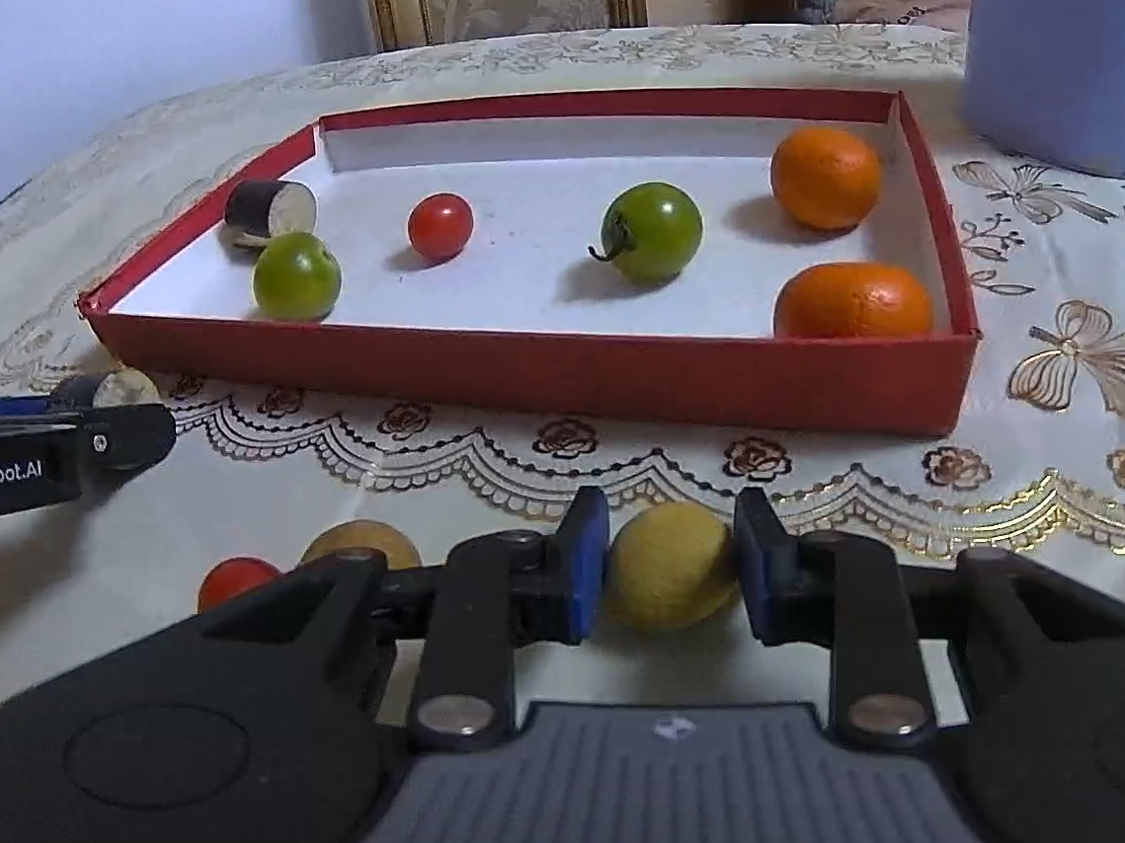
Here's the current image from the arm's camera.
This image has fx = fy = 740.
I need the red tomato at (442,222) at the lilac kettle. Do I move it left or right in the picture?
Answer:
right
With the small yellow-green round fruit at (673,565) as the destination, does the lilac kettle travel closer to the camera or farther from the camera?
Answer:
closer
the spot where the small yellow-green round fruit at (673,565) is: what camera-relative move (left/right, up/down, forward/back) gets the red tomato at (442,222) there? Report lengths in cm. Positive means right and down and forward.
Answer:
9.1, 8.3, -15.9
On screen, must the lilac kettle move down or up to reach the small yellow-green round fruit at (673,565)?
Answer:
down
Please say whether the red tomato at (442,222) is too wide for gripper fingers that open to 7 centimetres. Write 1 for yes and 0 for no.
Answer:
0
